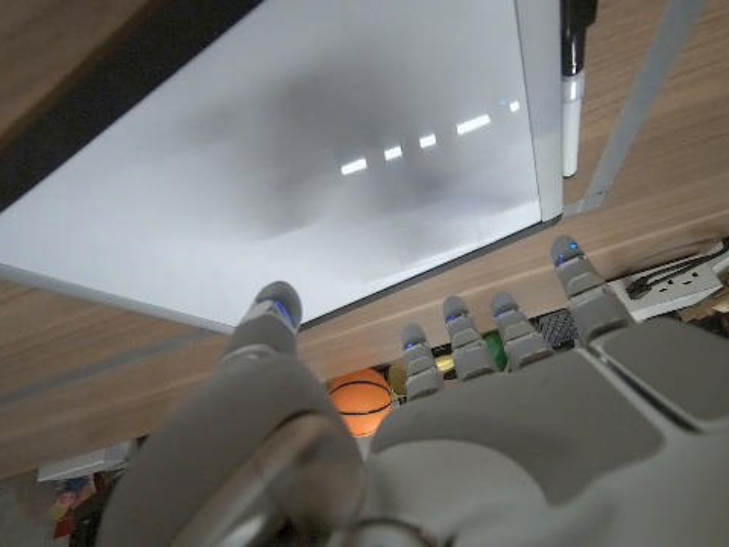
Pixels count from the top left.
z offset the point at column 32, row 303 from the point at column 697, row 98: 67 mm
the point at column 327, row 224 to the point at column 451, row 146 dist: 80 mm
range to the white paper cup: no white paper cup in this image
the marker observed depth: 146 mm
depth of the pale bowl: not in this picture
